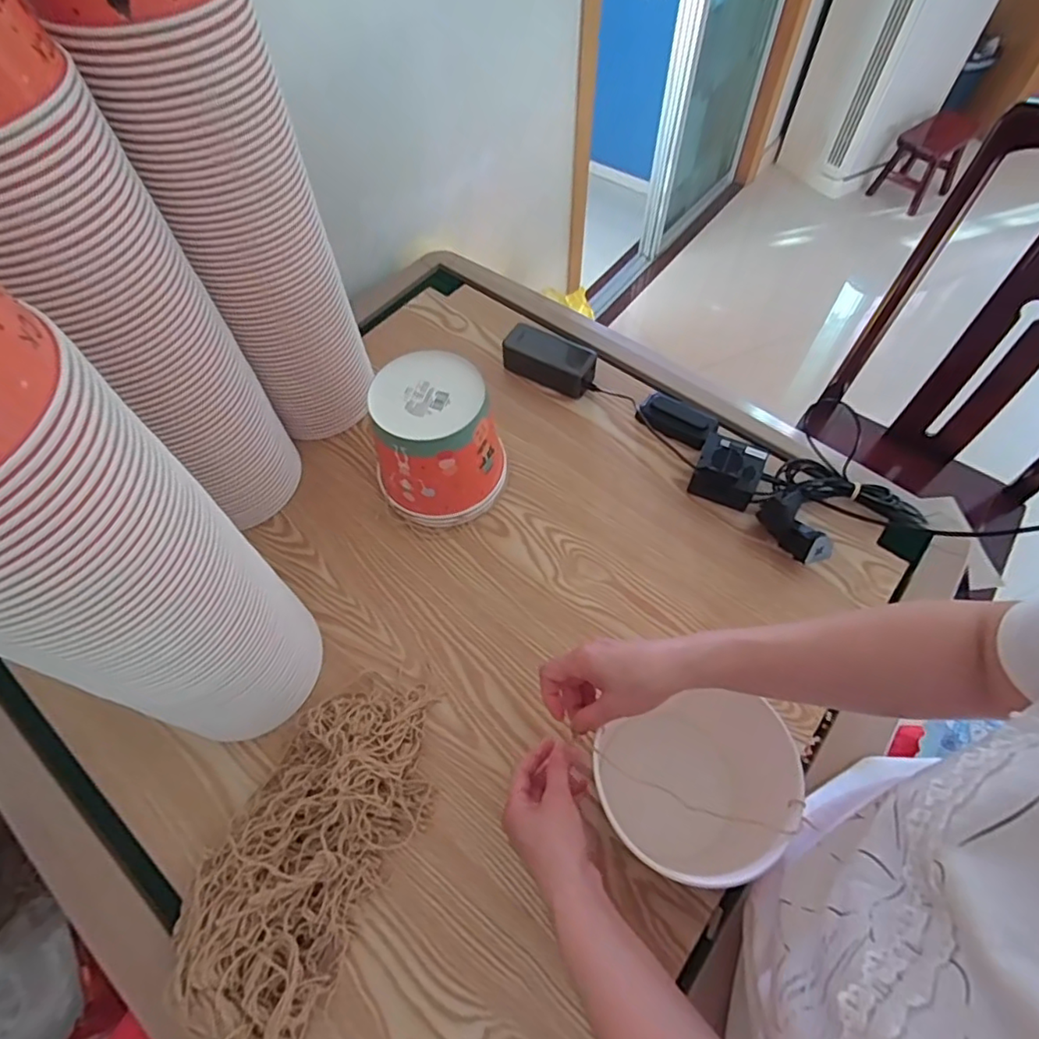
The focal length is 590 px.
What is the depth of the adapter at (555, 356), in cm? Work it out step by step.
Edge pixels: (503, 340), (593, 379)
True size ~ 14.1 cm
Size in pixels = sqrt((593 - 503)**2 + (379 - 340)**2) = 98 px
Distance from the camera = focal length * true size / size in pixels = 590 * 14.1 / 98 = 84.9 cm
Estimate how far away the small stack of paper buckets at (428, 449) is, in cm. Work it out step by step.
Edge pixels: (437, 350), (437, 526)
True size ~ 21.1 cm
Size in pixels = 526 - 350 = 176 px
Distance from the camera = focal length * true size / size in pixels = 590 * 21.1 / 176 = 70.7 cm
